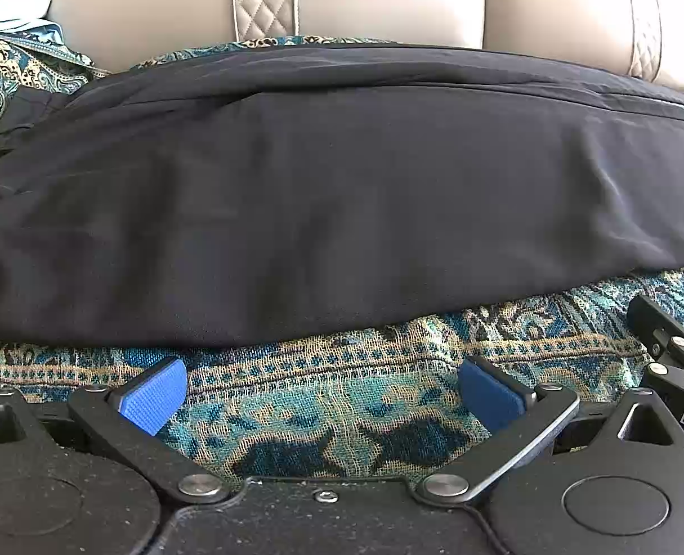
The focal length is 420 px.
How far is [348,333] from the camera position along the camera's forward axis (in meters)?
0.157

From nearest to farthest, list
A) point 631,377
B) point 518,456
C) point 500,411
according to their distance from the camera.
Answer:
point 518,456 < point 500,411 < point 631,377

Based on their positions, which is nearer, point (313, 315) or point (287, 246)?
point (313, 315)

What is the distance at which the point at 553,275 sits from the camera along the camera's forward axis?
0.550 feet

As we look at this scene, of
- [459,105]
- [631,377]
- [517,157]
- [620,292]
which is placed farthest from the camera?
[459,105]

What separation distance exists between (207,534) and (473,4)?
26.69 inches

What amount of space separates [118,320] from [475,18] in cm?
62.5

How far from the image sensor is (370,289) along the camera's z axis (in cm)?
16.5

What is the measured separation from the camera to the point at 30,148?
22.3cm

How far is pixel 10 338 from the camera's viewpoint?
0.146m

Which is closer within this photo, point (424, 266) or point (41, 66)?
point (424, 266)

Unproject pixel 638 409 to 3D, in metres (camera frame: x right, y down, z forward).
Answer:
(0.071, 0.032, 0.078)

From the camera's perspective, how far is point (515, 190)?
0.661ft

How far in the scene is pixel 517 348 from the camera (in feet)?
0.504

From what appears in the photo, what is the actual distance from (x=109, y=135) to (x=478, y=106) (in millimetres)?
251

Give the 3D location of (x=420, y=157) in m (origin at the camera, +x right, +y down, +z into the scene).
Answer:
(0.042, -0.064, 0.216)

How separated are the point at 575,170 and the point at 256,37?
1.520 feet

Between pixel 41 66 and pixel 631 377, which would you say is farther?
pixel 41 66

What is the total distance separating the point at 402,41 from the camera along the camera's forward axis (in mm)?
527

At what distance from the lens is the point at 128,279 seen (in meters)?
0.165

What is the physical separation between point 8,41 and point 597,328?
2.318ft

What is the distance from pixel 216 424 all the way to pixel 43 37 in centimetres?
61.2

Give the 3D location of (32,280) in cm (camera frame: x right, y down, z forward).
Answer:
(-14.8, 0.3, 16.2)
